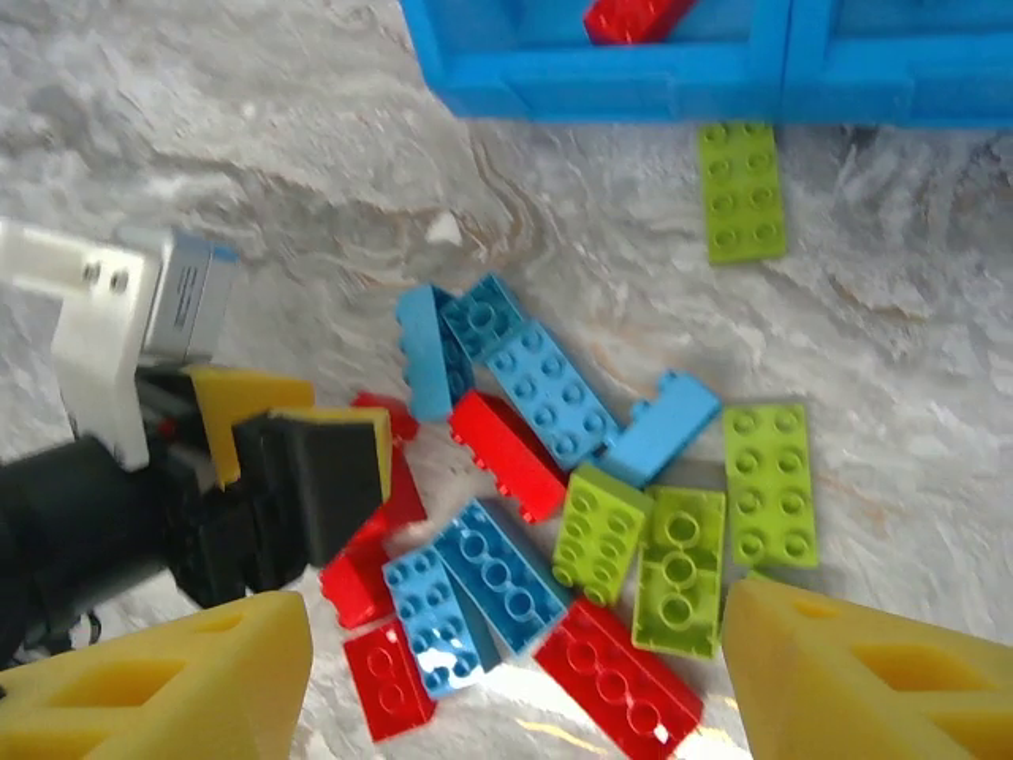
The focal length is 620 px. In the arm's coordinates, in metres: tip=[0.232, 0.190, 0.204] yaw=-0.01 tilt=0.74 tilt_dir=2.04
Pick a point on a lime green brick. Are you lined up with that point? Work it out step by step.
Lime green brick: at (771, 515)
Spot straight below the gripper: (681, 544)
Gap right in the image: about 0.034 m
Gap up in the image: about 0.010 m
Image right, in the arm's axes = (cos(yaw), sin(yaw)) = (cos(-0.01), sin(-0.01)) = (1.000, -0.010)
Image up, in the arm's axes = (-sin(yaw), cos(yaw)) = (0.010, 1.000)
Move = gap right * image right + gap up * image up = 0.034 * (1.000, -0.010) + 0.010 * (0.010, 1.000) = (0.034, 0.010) m
Goal = tip + move = (0.232, 0.190) + (0.034, 0.010) = (0.266, 0.200) m
Distance to move = sqrt(0.034^2 + 0.010^2) = 0.035 m
Lined up (within 0.02 m)? 0.035 >= 0.02, so no
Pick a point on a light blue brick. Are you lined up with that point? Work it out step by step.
Light blue brick: at (486, 553)
Spot straight below the gripper: (681, 544)
Gap right in the image: about -0.084 m
Gap up in the image: about -0.004 m
Image right, in the arm's axes = (cos(yaw), sin(yaw)) = (cos(-0.01), sin(-0.01)) = (1.000, -0.010)
Image up, in the arm's axes = (-sin(yaw), cos(yaw)) = (0.010, 1.000)
Move = gap right * image right + gap up * image up = -0.084 * (1.000, -0.010) + (-0.004) * (0.010, 1.000) = (-0.084, -0.003) m
Goal = tip + move = (0.232, 0.190) + (-0.084, -0.003) = (0.148, 0.187) m
Distance to move = sqrt((-0.084)^2 + (-0.003)^2) = 0.084 m
Lined up (within 0.02 m)? 0.084 >= 0.02, so no
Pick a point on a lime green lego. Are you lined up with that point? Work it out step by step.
Lime green lego: at (744, 206)
Spot straight below the gripper: (681, 544)
Gap right in the image: about 0.037 m
Gap up in the image: about 0.139 m
Image right, in the arm's axes = (cos(yaw), sin(yaw)) = (cos(-0.01), sin(-0.01)) = (1.000, -0.010)
Image up, in the arm's axes = (-sin(yaw), cos(yaw)) = (0.010, 1.000)
Move = gap right * image right + gap up * image up = 0.037 * (1.000, -0.010) + 0.139 * (0.010, 1.000) = (0.038, 0.139) m
Goal = tip + move = (0.232, 0.190) + (0.038, 0.139) = (0.270, 0.329) m
Distance to move = sqrt(0.038^2 + 0.139^2) = 0.144 m
Lined up (within 0.02 m)? 0.144 >= 0.02, so no
